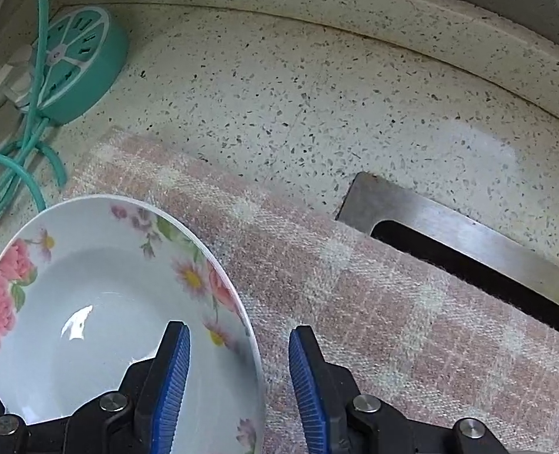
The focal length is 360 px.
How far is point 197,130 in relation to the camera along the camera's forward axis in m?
0.225

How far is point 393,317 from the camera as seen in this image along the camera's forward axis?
0.149m

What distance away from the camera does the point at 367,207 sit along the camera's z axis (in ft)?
0.625

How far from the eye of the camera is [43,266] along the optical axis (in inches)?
6.46

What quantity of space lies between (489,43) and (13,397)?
1.126 feet

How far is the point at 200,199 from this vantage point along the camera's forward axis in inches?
7.02

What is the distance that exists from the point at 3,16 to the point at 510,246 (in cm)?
49.1

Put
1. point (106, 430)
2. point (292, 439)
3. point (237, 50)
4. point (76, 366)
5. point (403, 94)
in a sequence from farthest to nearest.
point (237, 50) > point (403, 94) > point (76, 366) > point (292, 439) > point (106, 430)

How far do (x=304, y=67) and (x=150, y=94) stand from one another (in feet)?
0.371

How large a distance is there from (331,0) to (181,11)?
0.134 m

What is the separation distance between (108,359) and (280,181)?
135 millimetres

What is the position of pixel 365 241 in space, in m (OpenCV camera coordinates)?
(0.040, 0.006, 0.164)

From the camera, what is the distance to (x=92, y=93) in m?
0.245

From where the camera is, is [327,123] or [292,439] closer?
[292,439]

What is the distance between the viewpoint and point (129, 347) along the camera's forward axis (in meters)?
0.161

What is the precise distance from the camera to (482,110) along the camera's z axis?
0.192 m

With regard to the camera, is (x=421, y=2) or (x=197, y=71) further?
(x=197, y=71)

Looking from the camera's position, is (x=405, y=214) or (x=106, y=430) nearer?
(x=106, y=430)

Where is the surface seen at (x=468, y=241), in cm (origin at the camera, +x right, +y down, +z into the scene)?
(10.1, 0.7, 17.5)

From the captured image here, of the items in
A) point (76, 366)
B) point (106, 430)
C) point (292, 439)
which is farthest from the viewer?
point (76, 366)

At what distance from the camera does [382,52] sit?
21.3 centimetres

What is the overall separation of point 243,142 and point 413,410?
17.4cm

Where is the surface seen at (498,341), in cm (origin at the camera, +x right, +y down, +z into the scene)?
(10.1, 5.0, 13.7)
